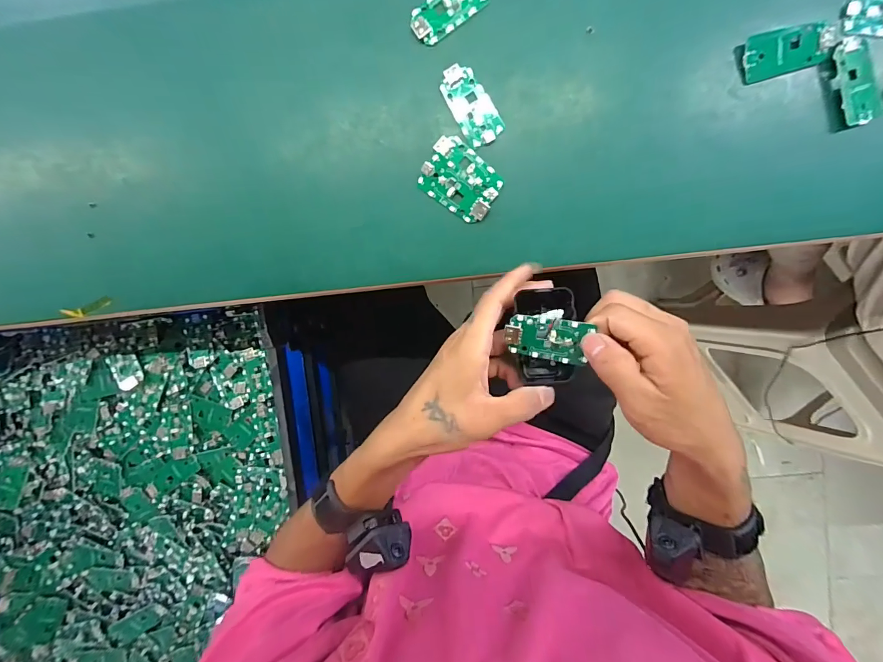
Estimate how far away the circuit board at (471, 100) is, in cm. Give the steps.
Opposite edges: (450, 66), (491, 143)
True size ≈ 7.1 cm
Size in the image = √((491 - 450)² + (143 - 66)²) = 87 px
Focal length ≈ 380 px
Depth = focal length × true size / size in the image = 380 × 7.1 / 87 = 31.0 cm
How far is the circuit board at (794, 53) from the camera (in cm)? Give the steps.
Opposite edges: (740, 62), (836, 34)
True size ≈ 7.8 cm
Size in the image = √((836 - 740)² + (62 - 34)²) = 100 px
Depth = focal length × true size / size in the image = 380 × 7.8 / 100 = 29.6 cm
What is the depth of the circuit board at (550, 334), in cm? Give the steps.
Opposite edges: (512, 316), (595, 332)
True size ≈ 6.1 cm
Size in the image = √((595 - 512)² + (332 - 316)²) = 85 px
Depth = focal length × true size / size in the image = 380 × 6.1 / 85 = 27.3 cm
